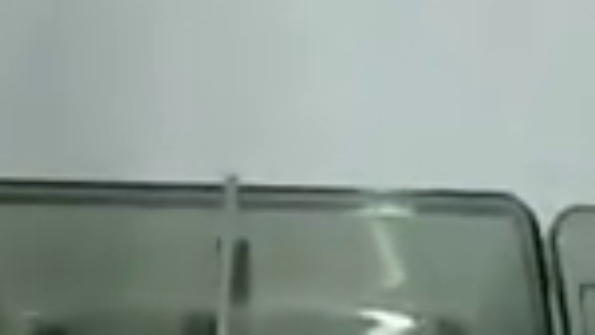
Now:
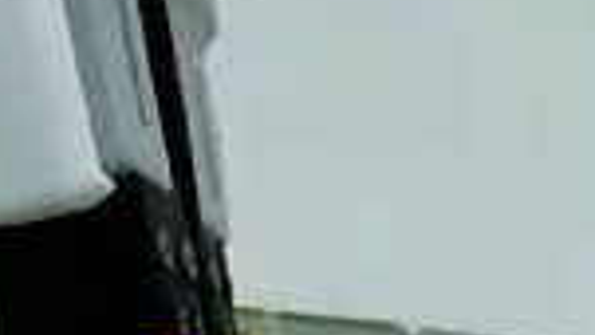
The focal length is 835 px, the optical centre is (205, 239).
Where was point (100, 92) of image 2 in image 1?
moved
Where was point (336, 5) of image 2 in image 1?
out of view
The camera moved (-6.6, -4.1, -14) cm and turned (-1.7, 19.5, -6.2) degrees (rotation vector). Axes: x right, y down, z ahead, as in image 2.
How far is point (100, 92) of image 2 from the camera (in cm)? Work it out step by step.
In image 1: it moved, so can't triangulate
Depth by eye ≈ 10.2 cm
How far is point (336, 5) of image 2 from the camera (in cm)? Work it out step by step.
In image 1: out of view, so can't triangulate
Depth by eye ≈ 44.7 cm
